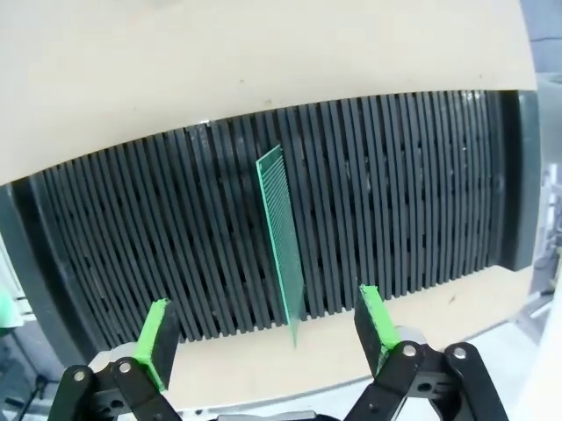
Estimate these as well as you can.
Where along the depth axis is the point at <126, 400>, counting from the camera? Roughly 72 mm.
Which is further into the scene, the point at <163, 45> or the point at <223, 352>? It's the point at <223, 352>.
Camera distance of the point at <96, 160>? It's roughly 208 mm from the lens.
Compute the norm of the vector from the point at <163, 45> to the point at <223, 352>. It's about 281 mm.
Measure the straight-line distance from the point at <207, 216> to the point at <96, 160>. 97 mm
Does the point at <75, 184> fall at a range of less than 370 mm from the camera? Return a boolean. true
